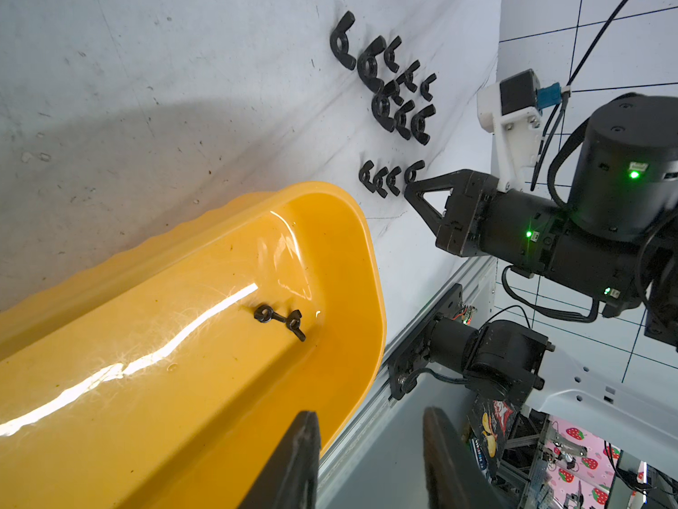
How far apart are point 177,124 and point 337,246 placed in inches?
4.38

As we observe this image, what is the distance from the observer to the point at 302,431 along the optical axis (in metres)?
0.080

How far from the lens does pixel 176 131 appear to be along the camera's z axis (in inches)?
6.59

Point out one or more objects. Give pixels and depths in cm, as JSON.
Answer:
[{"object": "yellow storage box", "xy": [177, 399], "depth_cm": 19.7}]

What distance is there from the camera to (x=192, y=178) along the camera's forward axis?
0.179 meters

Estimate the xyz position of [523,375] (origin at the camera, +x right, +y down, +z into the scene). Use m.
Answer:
(0.212, 0.129, 0.336)

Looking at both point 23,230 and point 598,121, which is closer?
point 23,230

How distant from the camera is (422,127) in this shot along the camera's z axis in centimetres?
31.3

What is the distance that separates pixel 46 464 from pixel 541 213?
321 mm

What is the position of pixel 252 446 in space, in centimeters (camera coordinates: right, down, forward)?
(-5.7, 12.0, 21.1)

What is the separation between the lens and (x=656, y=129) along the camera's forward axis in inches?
5.84

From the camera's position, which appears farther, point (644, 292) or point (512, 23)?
point (512, 23)

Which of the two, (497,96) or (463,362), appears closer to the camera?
(497,96)

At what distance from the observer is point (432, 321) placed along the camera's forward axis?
421 millimetres

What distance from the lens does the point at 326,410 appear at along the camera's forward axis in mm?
221

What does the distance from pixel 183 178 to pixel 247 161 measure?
41 mm

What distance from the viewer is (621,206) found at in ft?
0.512

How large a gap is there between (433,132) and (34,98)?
330mm
